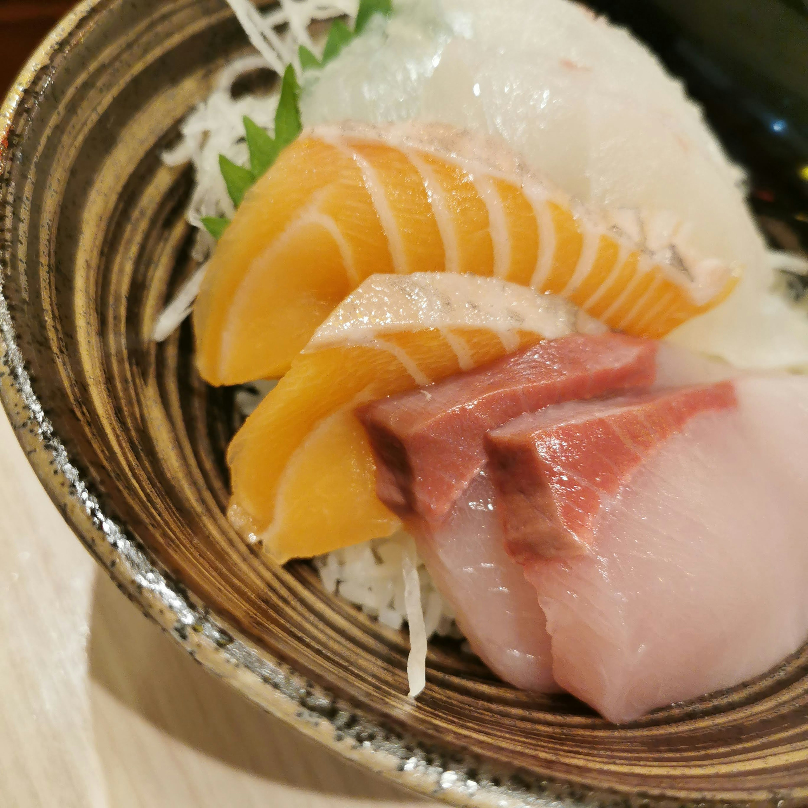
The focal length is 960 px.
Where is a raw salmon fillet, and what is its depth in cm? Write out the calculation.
Position in the image: (424, 230)
Edge pixels: (218, 246), (723, 262)
Span in pixels = √((723 − 218)² + (262 − 246)²) = 505 px
Actual span ≈ 6.3 cm
Distance = focal length × actual span ÷ span in pixels = 960 × 6.3 ÷ 505 = 12.0 cm
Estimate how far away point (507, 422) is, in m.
0.117
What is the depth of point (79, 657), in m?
0.127
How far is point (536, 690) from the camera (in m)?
0.117
